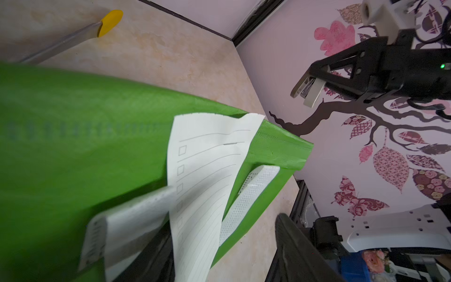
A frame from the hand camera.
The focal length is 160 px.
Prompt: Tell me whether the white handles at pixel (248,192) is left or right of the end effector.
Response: The answer is right.

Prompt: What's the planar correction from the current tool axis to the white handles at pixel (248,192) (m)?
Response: Shift 0.02 m right and 0.04 m down.

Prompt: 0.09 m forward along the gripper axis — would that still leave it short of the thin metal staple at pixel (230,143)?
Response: No

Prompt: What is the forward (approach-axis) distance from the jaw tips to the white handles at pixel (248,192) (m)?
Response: About 0.06 m along the axis.

